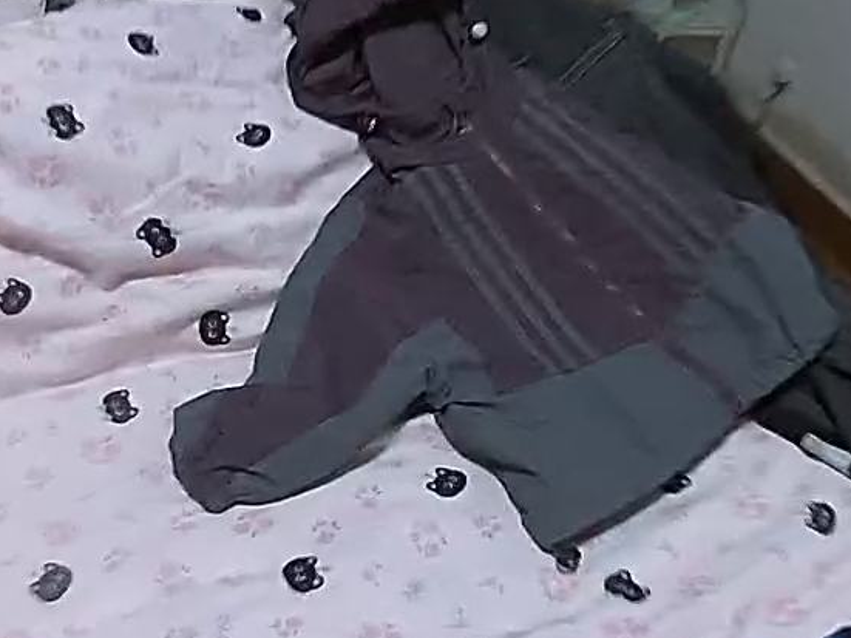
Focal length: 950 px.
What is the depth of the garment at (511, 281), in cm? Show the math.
True size ≈ 39.2 cm
Opposite edges: (323, 227), (801, 366)
Size in pixels = sqrt((801 - 323)^2 + (366 - 227)^2) = 498 px
Depth = focal length * true size / size in pixels = 950 * 39.2 / 498 = 74.8 cm
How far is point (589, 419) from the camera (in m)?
0.67
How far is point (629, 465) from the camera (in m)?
0.65
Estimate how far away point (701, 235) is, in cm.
71.8
